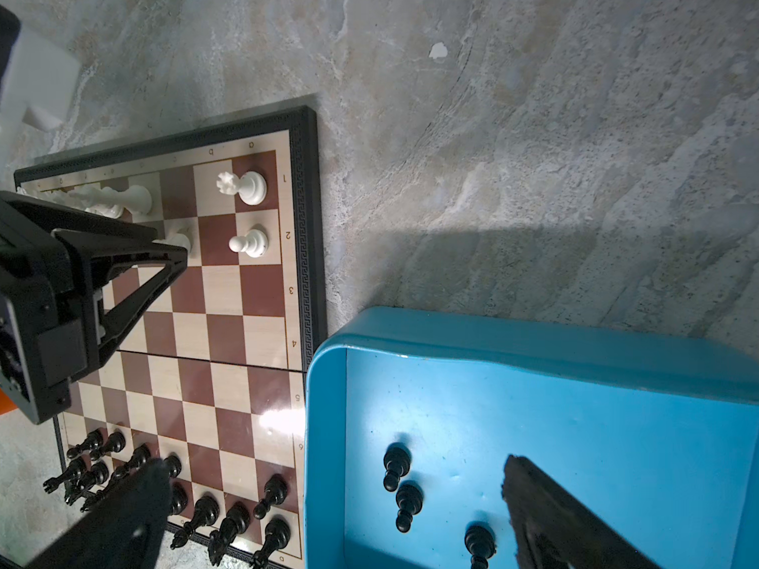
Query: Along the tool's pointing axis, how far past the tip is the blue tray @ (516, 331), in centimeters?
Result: The blue tray @ (516, 331) lies ahead of the gripper tips, along the gripper axis, by 6.6 cm.
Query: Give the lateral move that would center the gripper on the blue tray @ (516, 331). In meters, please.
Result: To line the gripper up with the blue tray @ (516, 331), it needs to move 0.085 m right.
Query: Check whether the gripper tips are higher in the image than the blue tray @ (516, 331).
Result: No.
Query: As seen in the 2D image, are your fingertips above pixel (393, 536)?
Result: Yes.
